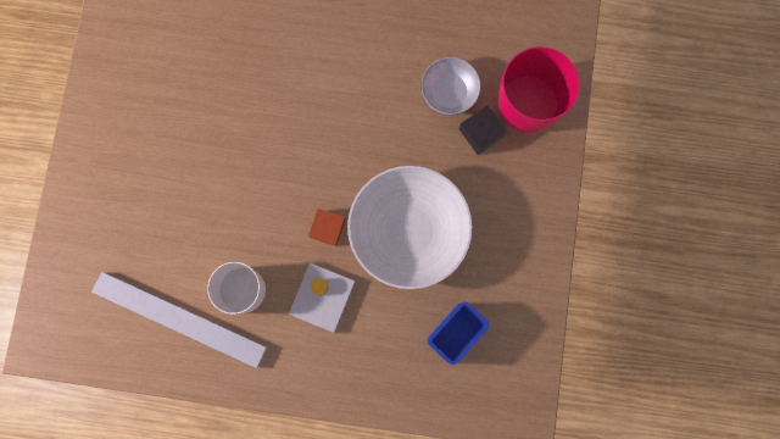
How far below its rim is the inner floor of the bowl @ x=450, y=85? 24 mm
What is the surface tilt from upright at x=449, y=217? 52°
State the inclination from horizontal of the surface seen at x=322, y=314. 0°
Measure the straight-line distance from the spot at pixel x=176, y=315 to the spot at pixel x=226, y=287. 76 mm
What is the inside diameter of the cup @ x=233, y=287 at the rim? 65 mm
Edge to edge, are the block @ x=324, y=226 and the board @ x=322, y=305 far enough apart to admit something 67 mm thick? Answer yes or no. No
